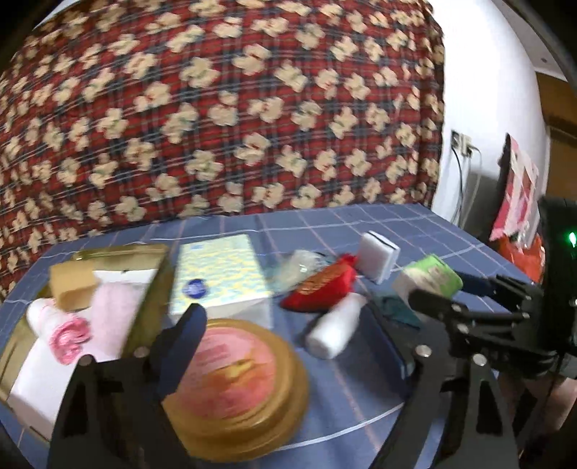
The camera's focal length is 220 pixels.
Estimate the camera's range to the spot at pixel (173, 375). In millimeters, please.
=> 71 millimeters
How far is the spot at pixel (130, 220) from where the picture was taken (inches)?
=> 17.0 inches
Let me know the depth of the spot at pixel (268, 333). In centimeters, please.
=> 15.3 centimeters
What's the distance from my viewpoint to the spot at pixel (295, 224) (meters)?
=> 0.468 meters
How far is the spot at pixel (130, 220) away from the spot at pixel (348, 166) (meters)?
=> 0.561 meters
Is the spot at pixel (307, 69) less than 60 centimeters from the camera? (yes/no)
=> yes
